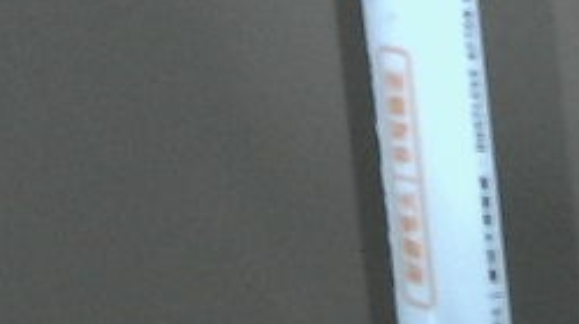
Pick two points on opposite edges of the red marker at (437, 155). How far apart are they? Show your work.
Actual size ≈ 1.5 cm
Endpoints: (379, 162), (492, 150)
Size in pixels = √((492 − 379)² + (162 − 150)²) = 114 px
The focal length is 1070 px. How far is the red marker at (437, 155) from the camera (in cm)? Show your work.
Distance = focal length × actual size ÷ size in pixels = 1070 × 1.5 ÷ 114 = 14.1 cm
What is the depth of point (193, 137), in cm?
15.2
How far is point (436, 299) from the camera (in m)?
0.137
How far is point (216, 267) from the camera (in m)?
0.153
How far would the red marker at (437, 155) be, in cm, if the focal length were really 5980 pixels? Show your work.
Distance = focal length × actual size ÷ size in pixels = 5980 × 1.5 ÷ 114 = 78.7 cm
